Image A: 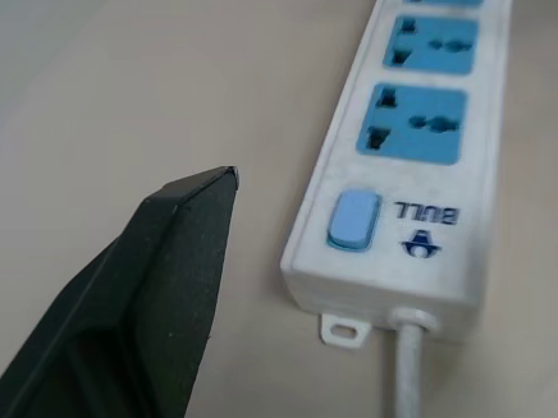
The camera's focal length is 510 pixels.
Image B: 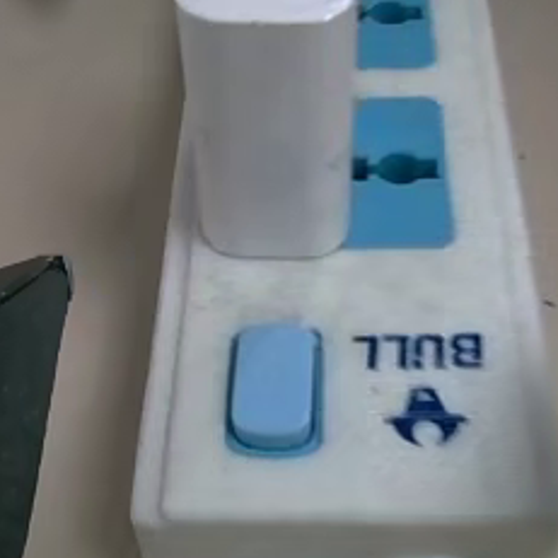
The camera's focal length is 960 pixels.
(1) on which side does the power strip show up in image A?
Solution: right
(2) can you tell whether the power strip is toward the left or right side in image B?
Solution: right
